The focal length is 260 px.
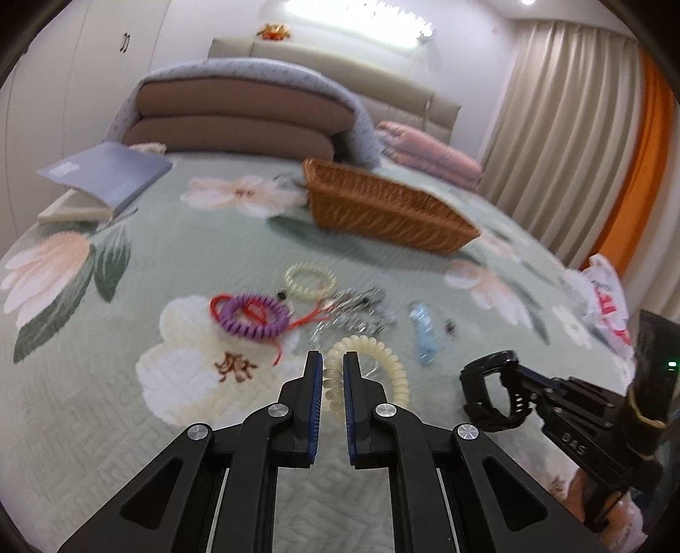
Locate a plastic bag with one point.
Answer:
(604,306)

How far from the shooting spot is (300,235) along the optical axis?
33.0cm

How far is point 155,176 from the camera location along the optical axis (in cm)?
36.4

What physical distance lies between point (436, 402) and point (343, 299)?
0.418 ft

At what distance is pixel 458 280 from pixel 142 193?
1.696ft

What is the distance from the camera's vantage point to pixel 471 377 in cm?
17.5

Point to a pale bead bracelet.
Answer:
[310, 279]

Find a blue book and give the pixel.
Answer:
(106,175)

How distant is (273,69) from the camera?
501 mm

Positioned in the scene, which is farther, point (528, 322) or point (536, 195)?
point (536, 195)

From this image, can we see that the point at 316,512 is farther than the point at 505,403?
No

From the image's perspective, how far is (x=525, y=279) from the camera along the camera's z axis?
1.579 ft

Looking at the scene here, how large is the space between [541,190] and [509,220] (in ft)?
2.326

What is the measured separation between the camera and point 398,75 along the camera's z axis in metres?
1.402

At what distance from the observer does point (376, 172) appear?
2.805 ft

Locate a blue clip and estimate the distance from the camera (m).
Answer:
[425, 332], 0.242 m

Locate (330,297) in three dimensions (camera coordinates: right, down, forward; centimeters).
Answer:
(-0.4, 0.6, 24.9)

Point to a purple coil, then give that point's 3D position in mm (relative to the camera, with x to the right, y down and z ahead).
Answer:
(252, 317), at (-64, 21, 198)

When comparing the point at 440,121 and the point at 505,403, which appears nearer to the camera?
the point at 505,403

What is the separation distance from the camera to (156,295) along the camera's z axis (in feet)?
0.615

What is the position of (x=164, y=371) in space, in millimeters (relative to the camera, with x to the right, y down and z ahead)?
(-114, 54, 143)

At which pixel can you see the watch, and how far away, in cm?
(485,391), 16.3 cm

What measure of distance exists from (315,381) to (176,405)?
0.333 ft
